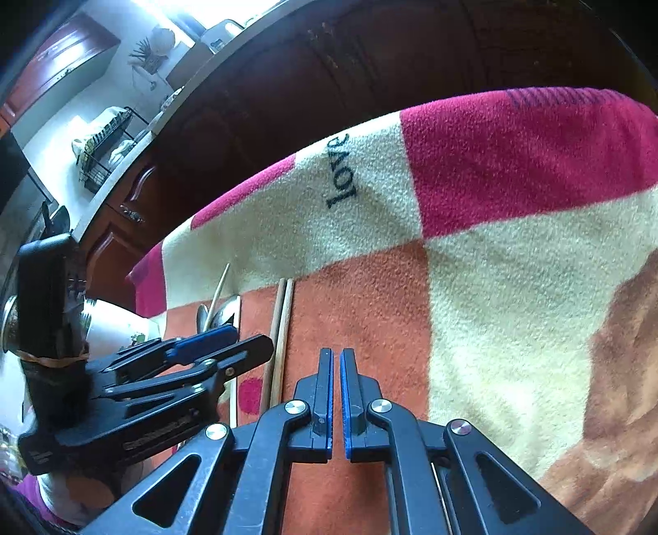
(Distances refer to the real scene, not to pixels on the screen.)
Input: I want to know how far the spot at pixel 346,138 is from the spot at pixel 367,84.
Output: 66.6 cm
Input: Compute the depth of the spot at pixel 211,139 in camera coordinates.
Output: 80.5 cm
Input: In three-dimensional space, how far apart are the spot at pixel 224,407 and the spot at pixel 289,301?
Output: 10.3 cm
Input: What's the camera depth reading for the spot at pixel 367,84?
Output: 56.8 cm
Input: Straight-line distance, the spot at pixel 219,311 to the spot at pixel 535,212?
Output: 25.8 cm
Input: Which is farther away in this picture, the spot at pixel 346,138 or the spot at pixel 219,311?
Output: the spot at pixel 219,311
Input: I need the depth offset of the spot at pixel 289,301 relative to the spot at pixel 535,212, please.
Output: 8.6 cm
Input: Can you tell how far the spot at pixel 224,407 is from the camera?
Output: 17.8 cm
